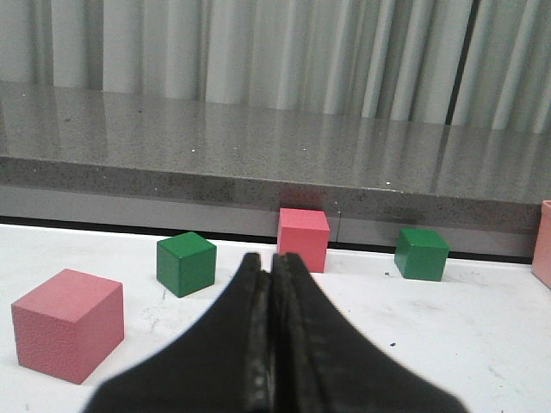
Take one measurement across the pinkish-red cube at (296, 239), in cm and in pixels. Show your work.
Actual span: about 6.1 cm
Edges: (277, 238), (327, 242)
Apparent span = sqrt((327 - 277)^2 + (242 - 238)^2) = 50 px
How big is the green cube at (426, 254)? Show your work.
Actual span: about 6.4 cm
Edges: (395, 252), (447, 256)
Apparent span = sqrt((447 - 395)^2 + (256 - 252)^2) = 52 px
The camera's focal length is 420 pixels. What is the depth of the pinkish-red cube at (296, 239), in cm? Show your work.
Distance = focal length * actual span / apparent span = 420 * 6.1 / 50 = 51.2 cm
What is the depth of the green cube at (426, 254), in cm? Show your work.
Distance = focal length * actual span / apparent span = 420 * 6.4 / 52 = 51.7 cm
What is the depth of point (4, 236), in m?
0.548
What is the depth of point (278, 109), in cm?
115.1
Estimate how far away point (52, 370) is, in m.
0.337
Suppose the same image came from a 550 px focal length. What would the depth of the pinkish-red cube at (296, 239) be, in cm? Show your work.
Distance = focal length * actual span / apparent span = 550 * 6.1 / 50 = 67.1 cm
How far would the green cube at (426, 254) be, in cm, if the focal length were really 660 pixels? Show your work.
Distance = focal length * actual span / apparent span = 660 * 6.4 / 52 = 81.2 cm
